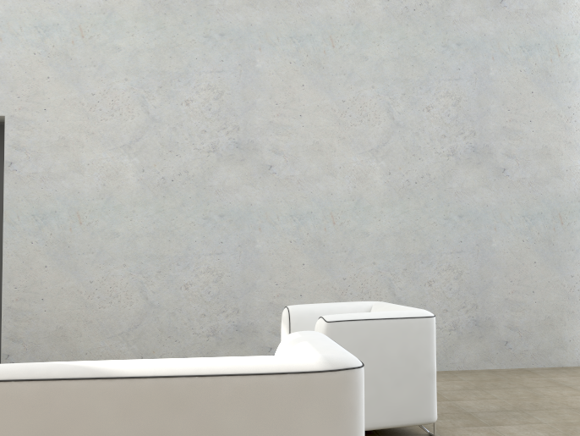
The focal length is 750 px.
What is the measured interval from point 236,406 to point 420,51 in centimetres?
466

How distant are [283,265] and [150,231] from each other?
1.12m

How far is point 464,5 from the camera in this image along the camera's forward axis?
6473mm

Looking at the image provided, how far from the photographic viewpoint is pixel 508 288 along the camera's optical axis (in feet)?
21.1

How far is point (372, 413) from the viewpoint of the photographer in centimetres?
404

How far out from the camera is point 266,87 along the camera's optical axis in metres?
6.26

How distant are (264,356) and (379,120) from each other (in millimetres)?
4115

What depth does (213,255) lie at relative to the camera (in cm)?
616

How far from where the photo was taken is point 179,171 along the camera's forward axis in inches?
242

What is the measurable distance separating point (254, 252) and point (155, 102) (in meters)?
1.47

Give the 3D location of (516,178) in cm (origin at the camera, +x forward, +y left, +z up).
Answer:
(648, -198, 35)

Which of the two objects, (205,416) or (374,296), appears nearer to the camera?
(205,416)

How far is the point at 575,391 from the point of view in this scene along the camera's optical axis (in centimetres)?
541

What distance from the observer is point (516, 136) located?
6489 millimetres

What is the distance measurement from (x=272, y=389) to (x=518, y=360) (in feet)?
14.8

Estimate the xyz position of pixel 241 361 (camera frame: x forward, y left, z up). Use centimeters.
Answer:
(250, 16, -47)

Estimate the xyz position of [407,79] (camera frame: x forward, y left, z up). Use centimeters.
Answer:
(639, -101, 119)

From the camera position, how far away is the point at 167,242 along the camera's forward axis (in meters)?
6.13

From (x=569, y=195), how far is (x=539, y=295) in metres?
0.92

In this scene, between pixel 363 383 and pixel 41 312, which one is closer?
pixel 363 383
